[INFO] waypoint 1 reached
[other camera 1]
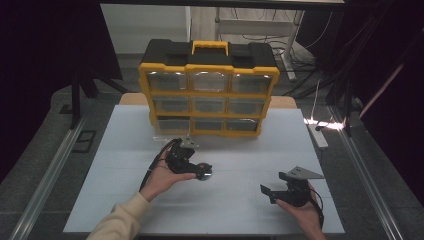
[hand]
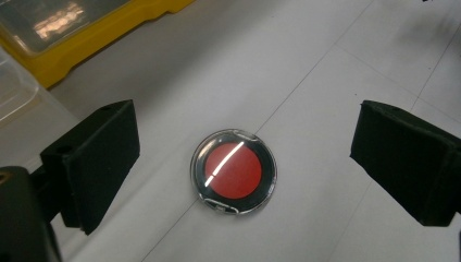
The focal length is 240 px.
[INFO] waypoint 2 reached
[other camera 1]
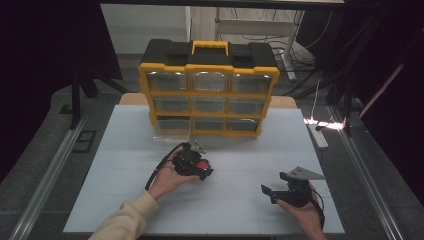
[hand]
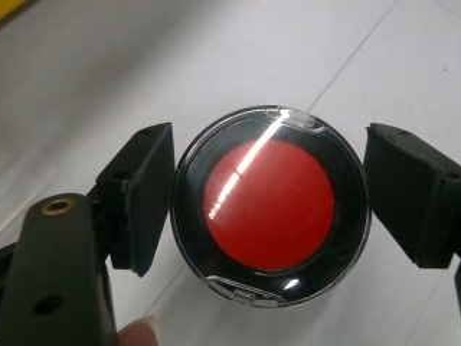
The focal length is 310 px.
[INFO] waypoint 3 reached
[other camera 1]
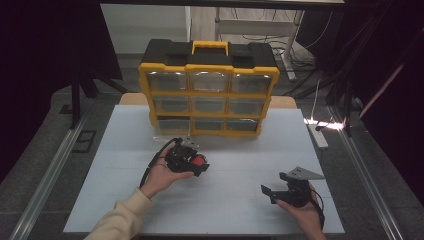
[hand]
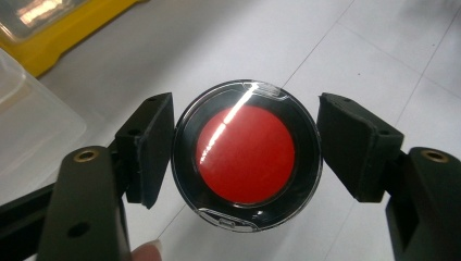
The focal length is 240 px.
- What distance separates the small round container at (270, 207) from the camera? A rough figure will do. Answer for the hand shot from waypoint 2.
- Estimated at 9 cm.
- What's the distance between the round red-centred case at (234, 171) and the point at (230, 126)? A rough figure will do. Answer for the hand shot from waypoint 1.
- About 4 cm.
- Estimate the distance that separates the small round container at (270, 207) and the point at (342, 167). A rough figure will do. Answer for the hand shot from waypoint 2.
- It comes to 2 cm.
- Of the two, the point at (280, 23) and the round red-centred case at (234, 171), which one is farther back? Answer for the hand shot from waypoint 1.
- The point at (280, 23), it's more distant.
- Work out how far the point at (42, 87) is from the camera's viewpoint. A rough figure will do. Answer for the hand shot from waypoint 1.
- I'd estimate 18 cm.
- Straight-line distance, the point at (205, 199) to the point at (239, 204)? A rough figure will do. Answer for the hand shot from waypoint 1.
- roughly 2 cm
